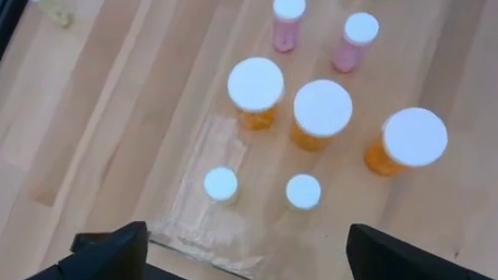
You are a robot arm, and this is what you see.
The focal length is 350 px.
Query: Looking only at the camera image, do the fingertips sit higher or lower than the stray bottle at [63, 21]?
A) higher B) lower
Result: B)
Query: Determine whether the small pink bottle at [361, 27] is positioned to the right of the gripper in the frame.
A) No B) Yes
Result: B)
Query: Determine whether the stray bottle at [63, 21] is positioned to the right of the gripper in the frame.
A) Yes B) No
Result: B)
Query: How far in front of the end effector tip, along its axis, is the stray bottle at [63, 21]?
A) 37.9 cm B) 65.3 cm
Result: A)
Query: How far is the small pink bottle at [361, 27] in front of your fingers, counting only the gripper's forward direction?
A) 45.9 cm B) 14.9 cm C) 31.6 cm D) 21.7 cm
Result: D)
